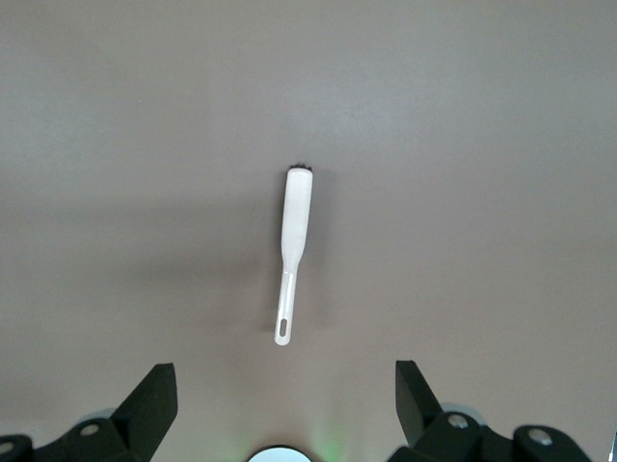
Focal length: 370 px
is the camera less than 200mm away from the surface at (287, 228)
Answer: no
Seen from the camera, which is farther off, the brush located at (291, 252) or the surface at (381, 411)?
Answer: the surface at (381, 411)
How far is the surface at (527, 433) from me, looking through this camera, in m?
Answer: 0.099m
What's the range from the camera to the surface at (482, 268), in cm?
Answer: 65.6cm
